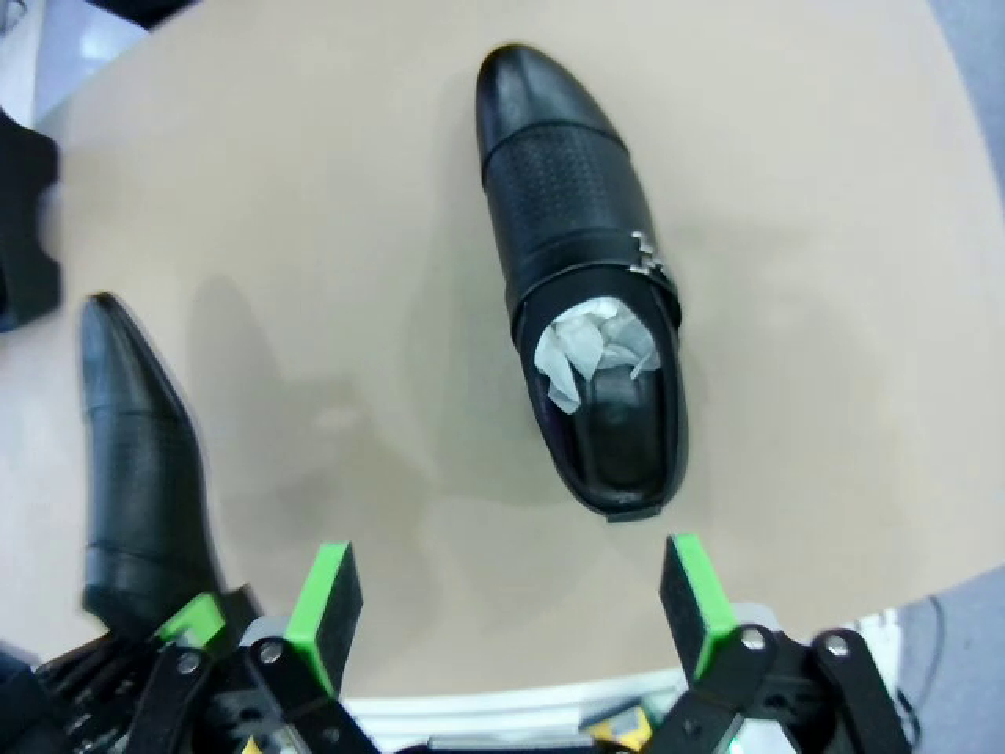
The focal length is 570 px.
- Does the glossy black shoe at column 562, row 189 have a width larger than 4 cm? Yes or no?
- yes
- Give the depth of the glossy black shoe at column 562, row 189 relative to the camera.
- approximately 26.8 cm
